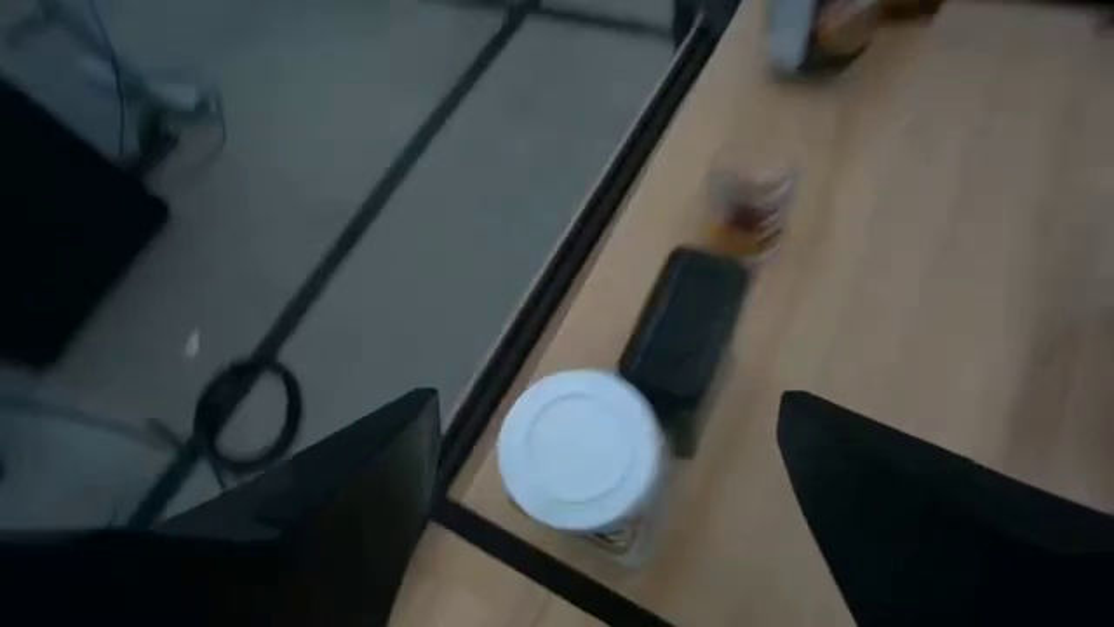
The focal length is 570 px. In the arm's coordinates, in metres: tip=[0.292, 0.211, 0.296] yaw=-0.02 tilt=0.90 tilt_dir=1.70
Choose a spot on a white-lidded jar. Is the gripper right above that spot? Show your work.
White-lidded jar: at (582, 444)
Where the gripper would land: (632, 478)
Error right in the picture ~ -0.013 m
Error up in the picture ~ 0.010 m
Picture right, in the arm's axes = (cos(yaw), sin(yaw)) = (cos(-0.02), sin(-0.02)) = (1.000, -0.020)
Picture up, in the arm's axes = (-sin(yaw), cos(yaw)) = (0.020, 1.000)
Move = error right * picture right + error up * picture up = -0.013 * (1.000, -0.020) + 0.010 * (0.020, 1.000) = (-0.013, 0.010) m
Target = tip + move = (0.292, 0.211) + (-0.013, 0.010) = (0.279, 0.221) m
Length of the move = sqrt((-0.013)**2 + 0.010**2) = 0.016 m
Lined up (within 0.02 m)? 0.016 < 0.02, so yes
